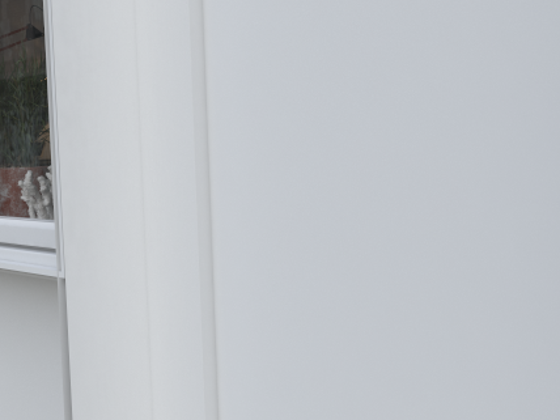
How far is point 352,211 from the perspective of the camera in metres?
1.58

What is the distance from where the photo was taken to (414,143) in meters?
1.47

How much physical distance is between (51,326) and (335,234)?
92cm

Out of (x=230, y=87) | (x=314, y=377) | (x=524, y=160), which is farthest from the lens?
(x=230, y=87)

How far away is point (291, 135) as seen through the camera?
5.50 feet

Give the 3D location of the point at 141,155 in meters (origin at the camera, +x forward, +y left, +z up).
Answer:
(1.96, 0.23, 0.09)

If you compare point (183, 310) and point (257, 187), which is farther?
point (183, 310)

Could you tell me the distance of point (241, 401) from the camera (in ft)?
5.97

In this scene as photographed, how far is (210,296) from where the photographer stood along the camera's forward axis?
1857 millimetres

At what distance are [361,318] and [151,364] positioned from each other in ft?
1.76

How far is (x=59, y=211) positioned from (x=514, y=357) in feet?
2.77

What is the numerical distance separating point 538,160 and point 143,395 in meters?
0.93

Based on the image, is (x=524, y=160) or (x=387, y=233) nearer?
(x=524, y=160)

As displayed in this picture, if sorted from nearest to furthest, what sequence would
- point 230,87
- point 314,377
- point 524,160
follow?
point 524,160, point 314,377, point 230,87

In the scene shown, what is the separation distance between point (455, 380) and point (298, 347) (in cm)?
32

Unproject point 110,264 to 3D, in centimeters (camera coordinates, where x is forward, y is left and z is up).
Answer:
(193, 28, -9)

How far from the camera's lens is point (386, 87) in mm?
1506

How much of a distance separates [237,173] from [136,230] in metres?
0.26

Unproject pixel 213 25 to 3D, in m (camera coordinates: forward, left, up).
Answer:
(1.81, 0.10, 0.28)

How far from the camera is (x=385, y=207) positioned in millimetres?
1522

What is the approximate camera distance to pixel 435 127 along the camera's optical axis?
4.72 ft

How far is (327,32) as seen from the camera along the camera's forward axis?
160 cm

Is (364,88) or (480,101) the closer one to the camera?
(480,101)
